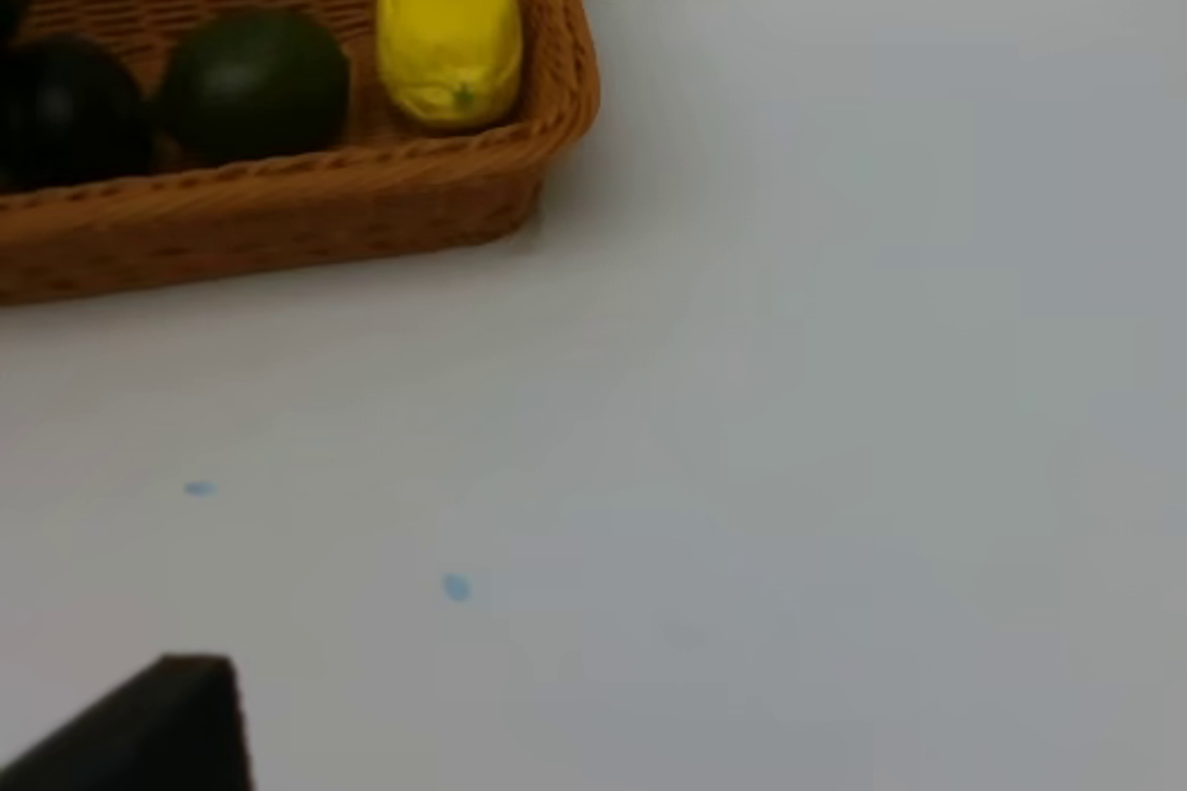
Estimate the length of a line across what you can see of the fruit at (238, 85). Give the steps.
True size ≈ 7.1 cm
Opposite edges: (159, 95), (348, 72)
Size in pixels = √((348 − 159)² + (95 − 72)²) = 190 px
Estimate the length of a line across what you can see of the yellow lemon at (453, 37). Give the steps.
True size ≈ 5.6 cm
Opposite edges: (378, 37), (521, 37)
Size in pixels = 521 − 378 = 143 px
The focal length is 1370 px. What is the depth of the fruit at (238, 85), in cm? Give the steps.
Depth = focal length × true size ÷ size in pixels = 1370 × 7.1 ÷ 190 = 51.2 cm
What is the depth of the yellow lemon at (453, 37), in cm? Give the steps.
Depth = focal length × true size ÷ size in pixels = 1370 × 5.6 ÷ 143 = 53.7 cm
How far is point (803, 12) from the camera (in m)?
0.667
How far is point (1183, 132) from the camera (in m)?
0.597
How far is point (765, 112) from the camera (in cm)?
61.5
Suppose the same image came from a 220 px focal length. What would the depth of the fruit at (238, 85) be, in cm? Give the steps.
Depth = focal length × true size ÷ size in pixels = 220 × 7.1 ÷ 190 = 8.2 cm
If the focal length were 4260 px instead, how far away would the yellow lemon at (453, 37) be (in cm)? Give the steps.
Depth = focal length × true size ÷ size in pixels = 4260 × 5.6 ÷ 143 = 166.8 cm
